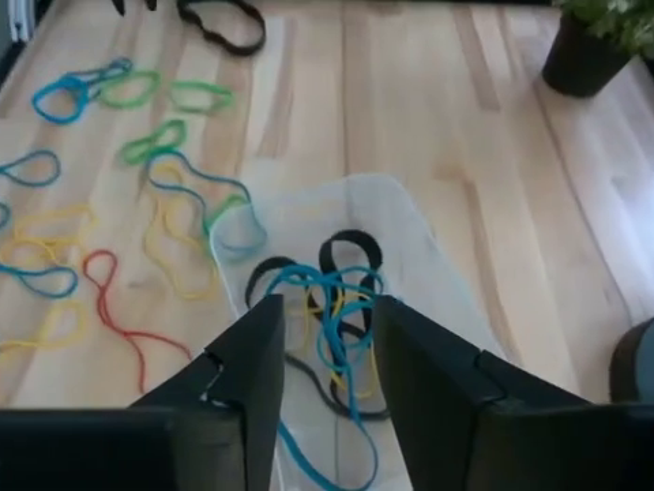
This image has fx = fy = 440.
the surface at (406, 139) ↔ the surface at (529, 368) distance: 236 mm
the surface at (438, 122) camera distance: 464 mm
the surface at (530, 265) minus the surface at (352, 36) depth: -152 mm
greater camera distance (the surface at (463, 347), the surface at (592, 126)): the surface at (592, 126)
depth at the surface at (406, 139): 447 mm
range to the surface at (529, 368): 334 mm
